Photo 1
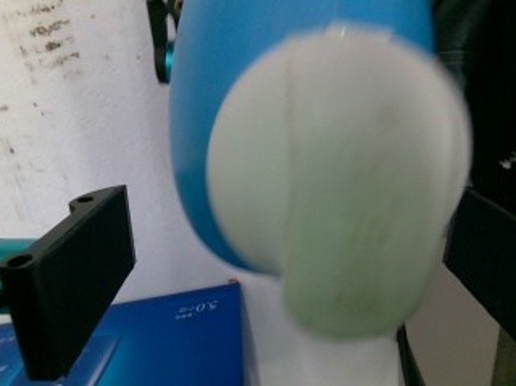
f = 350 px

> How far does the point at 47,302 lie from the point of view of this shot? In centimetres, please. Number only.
6.5
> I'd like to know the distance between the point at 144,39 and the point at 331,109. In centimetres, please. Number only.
21.6
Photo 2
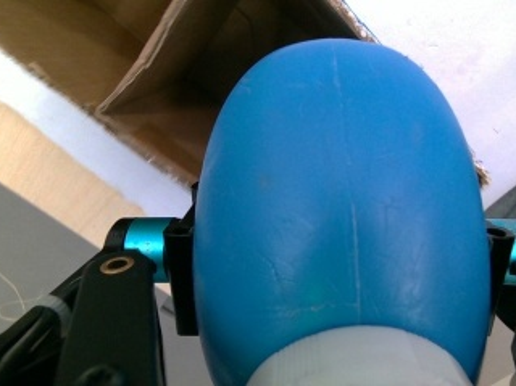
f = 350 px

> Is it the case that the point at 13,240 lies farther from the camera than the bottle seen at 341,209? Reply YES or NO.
YES
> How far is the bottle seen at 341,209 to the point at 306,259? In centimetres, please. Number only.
1.1
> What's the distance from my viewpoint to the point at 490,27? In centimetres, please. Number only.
26.8
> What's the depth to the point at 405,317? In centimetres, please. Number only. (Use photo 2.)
5.8
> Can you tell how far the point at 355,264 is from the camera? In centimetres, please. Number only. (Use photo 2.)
6.2
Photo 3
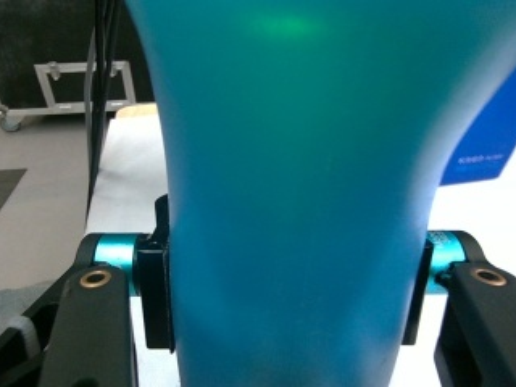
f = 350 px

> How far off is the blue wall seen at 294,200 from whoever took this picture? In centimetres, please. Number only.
5.4
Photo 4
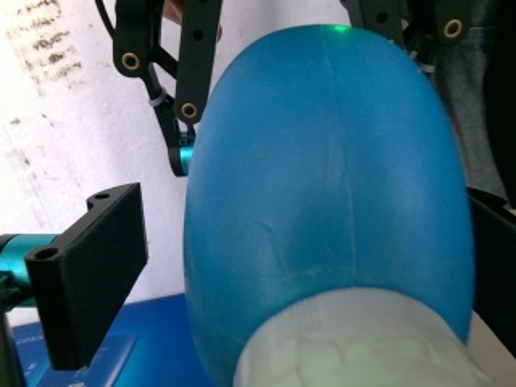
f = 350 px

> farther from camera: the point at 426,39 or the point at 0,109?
point at 0,109
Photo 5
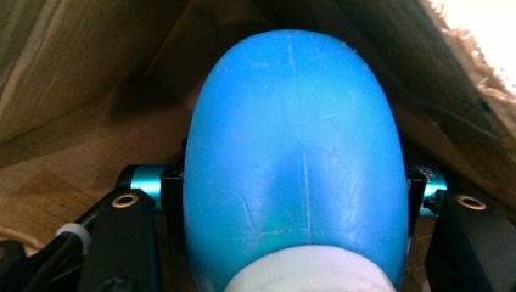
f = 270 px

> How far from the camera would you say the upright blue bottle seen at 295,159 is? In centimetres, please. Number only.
6.5
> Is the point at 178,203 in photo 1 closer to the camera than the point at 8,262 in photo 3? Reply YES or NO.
YES
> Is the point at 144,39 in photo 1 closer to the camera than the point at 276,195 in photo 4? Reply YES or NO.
NO
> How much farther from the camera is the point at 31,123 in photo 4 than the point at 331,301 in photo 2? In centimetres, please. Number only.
21.3
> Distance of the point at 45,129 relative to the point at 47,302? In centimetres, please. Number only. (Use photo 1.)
24.8
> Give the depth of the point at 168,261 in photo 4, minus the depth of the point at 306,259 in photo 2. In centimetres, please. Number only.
25.2
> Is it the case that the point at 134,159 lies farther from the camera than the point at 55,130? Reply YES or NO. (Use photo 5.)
YES
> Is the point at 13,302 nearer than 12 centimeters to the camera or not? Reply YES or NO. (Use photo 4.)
YES
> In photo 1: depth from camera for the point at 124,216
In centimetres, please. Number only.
9.6
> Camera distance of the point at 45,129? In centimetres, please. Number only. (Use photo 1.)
26.8
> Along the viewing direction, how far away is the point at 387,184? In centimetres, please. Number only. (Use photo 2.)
6.5
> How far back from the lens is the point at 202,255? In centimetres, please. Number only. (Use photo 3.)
6.3
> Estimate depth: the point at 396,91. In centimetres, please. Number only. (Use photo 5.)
8.3
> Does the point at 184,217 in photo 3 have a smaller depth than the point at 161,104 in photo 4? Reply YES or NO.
YES
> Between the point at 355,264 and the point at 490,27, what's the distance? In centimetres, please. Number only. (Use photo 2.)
30.8
